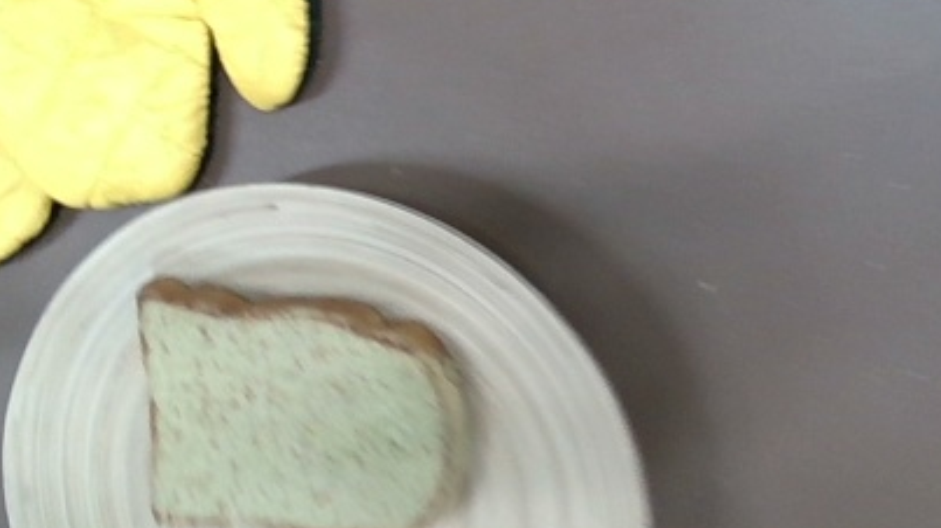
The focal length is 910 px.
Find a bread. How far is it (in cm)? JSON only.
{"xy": [309, 414], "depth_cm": 39.8}
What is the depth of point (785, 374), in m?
0.391
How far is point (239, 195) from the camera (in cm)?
38.2
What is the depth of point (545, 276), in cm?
40.7
